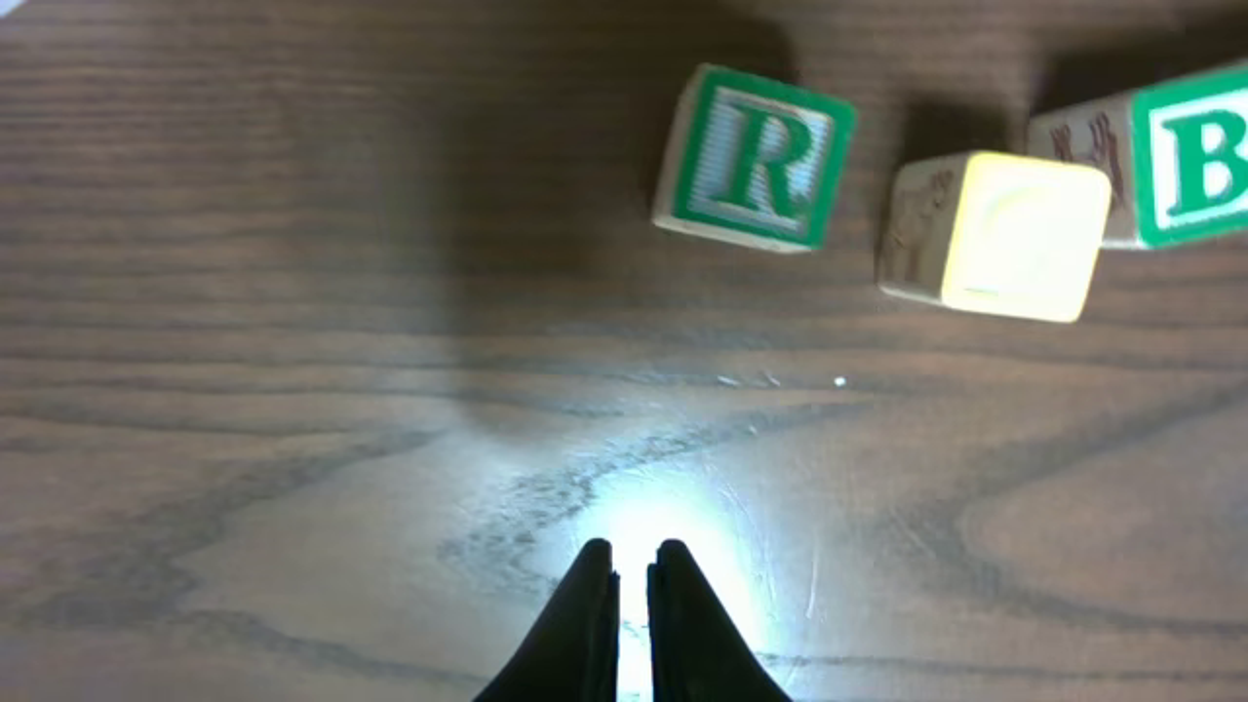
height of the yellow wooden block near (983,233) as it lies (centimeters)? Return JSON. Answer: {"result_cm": 3}
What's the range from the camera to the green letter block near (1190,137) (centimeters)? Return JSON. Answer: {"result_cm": 12}
